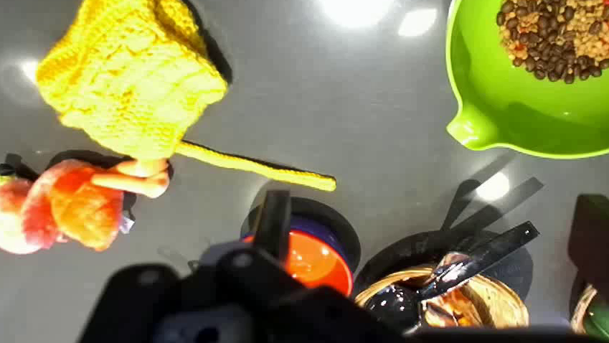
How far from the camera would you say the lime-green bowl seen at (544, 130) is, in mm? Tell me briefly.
The lime-green bowl seen at (544, 130) lies at roughly 429 millimeters from the camera.
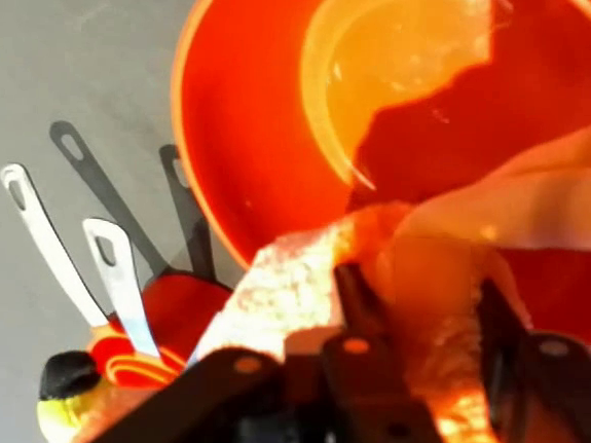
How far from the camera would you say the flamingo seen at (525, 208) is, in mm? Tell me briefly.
The flamingo seen at (525, 208) lies at roughly 152 millimeters from the camera.
